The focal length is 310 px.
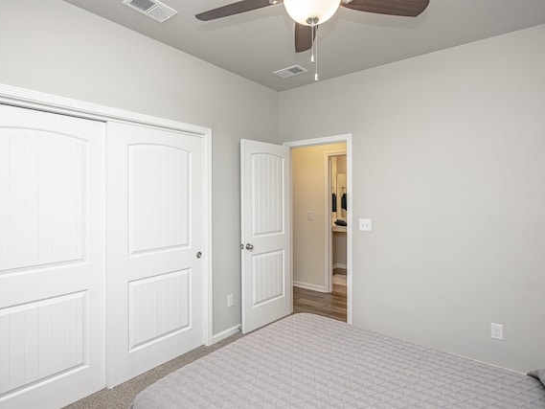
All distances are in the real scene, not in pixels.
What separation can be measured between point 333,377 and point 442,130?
234cm

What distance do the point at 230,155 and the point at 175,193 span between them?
0.76m

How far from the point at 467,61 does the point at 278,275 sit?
2.73 m

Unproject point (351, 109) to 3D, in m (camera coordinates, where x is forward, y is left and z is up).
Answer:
(3.29, -0.82, 0.99)

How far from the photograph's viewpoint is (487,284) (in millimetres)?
2601

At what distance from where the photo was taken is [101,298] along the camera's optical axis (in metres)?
2.22

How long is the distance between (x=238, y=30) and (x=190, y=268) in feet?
6.67

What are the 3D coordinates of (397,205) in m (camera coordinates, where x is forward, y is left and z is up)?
(3.03, -1.19, -0.01)

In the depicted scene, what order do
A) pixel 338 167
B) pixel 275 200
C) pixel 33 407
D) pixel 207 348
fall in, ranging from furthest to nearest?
1. pixel 338 167
2. pixel 275 200
3. pixel 207 348
4. pixel 33 407

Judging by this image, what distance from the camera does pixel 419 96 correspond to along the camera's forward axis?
291 cm

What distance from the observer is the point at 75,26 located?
2.03 metres

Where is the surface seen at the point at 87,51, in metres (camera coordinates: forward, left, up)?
(2.10, 1.28, 1.06)

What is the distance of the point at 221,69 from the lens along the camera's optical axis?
3097 millimetres

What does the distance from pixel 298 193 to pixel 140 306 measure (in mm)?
3157

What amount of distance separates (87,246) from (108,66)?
51.5 inches

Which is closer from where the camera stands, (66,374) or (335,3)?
(335,3)

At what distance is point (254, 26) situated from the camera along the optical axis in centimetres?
235

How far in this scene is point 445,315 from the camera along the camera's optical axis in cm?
278

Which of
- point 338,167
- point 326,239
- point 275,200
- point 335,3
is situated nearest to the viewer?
point 335,3

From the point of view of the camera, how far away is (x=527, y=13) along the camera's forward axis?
2.24m

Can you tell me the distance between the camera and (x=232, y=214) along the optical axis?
320 cm

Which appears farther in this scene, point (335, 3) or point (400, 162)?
point (400, 162)

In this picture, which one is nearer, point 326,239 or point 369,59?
point 369,59
